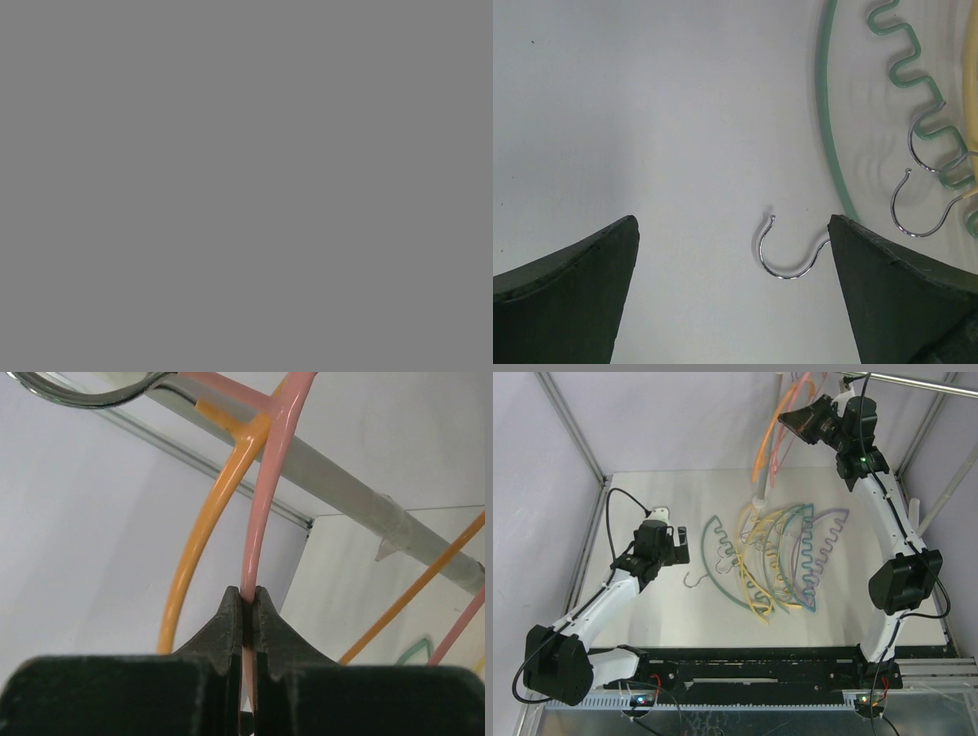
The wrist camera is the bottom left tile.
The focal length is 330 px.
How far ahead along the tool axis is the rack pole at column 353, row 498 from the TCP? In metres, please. 0.052 m.
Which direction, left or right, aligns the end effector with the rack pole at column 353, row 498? Right.
